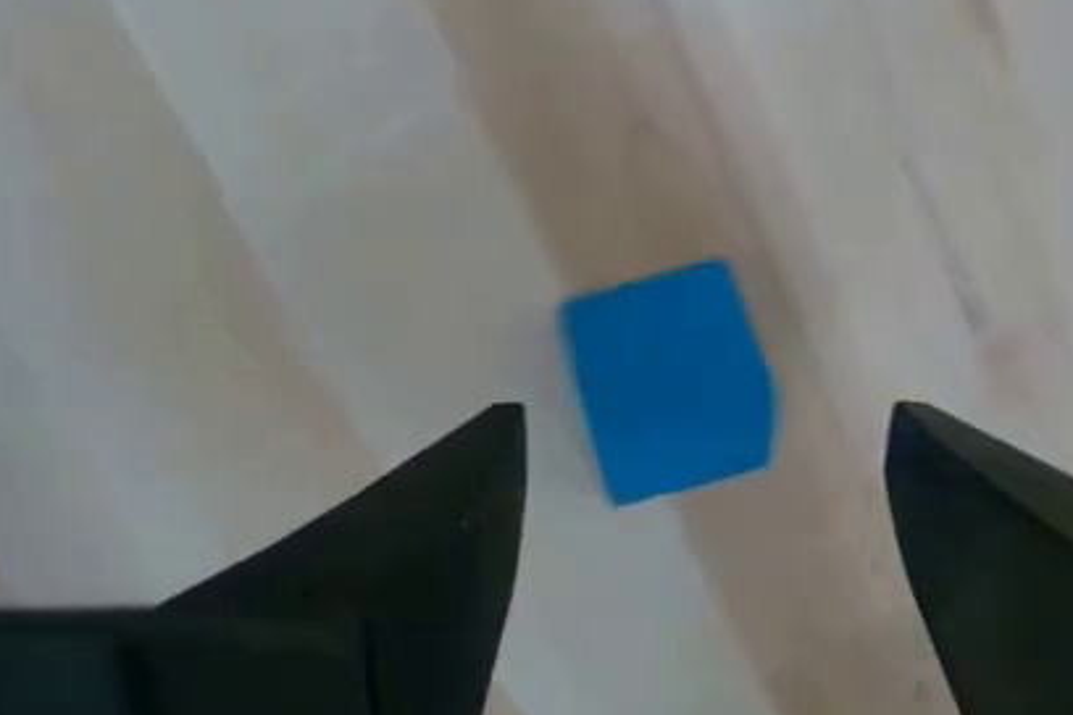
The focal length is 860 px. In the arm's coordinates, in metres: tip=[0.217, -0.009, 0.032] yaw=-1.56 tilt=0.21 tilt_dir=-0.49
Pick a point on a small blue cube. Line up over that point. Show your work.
Small blue cube: at (671, 377)
Spot straight below the gripper: (669, 369)
Offset right in the picture: about 0.000 m
Offset up in the picture: about -0.001 m
Picture right, in the arm's axes = (cos(yaw), sin(yaw)) = (cos(-1.56), sin(-1.56)) = (0.011, -1.000)
Picture up, in the arm's axes = (-sin(yaw), cos(yaw)) = (1.000, 0.011)
Move = offset right * picture right + offset up * picture up = 0.000 * (0.011, -1.000) + (-0.001) * (1.000, 0.011) = (-0.001, 0.000) m
New position = tip + move = (0.217, -0.009) + (-0.001, 0.000) = (0.216, -0.009) m
Distance to move = sqrt((-0.001)^2 + 0.000^2) = 0.001 m
Lined up before the move (within 0.02 m)? 0.001 < 0.02, so yes
